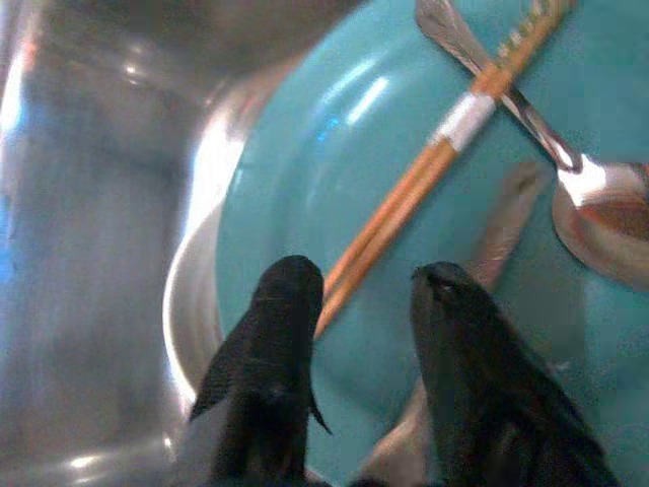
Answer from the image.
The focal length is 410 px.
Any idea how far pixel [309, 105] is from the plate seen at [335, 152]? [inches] 1 in.
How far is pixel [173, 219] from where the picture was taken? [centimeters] 32 cm.
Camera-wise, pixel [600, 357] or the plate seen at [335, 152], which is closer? Pixel [600, 357].
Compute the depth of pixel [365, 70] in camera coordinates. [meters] 0.18 m.
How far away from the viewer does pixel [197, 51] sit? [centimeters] 28 cm.
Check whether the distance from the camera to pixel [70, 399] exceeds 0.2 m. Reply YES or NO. YES.
